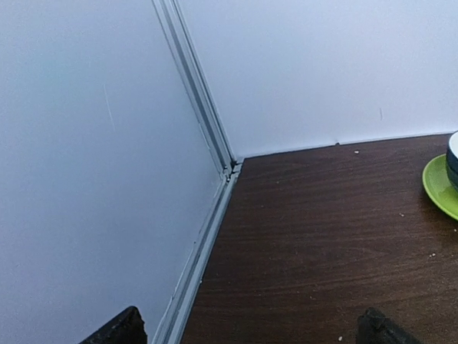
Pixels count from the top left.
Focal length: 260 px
Query: In order to align with the green saucer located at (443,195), should the arm translate left or right?
Result: right
Query: Distance from the jaw tips to the green saucer along the approach axis (cm)?
Result: 16.5 centimetres
